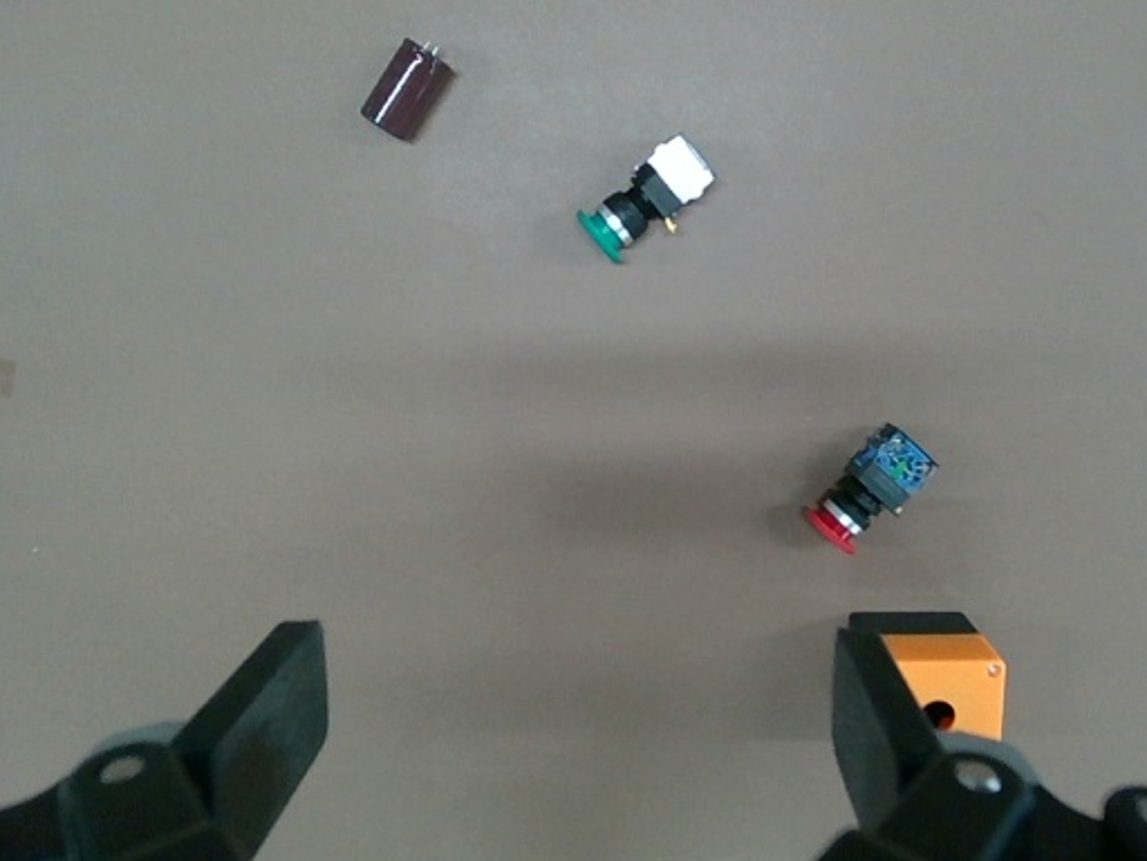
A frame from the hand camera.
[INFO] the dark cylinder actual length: 0.054 metres
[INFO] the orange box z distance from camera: 0.496 metres
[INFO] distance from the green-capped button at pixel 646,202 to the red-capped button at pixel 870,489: 0.217 metres
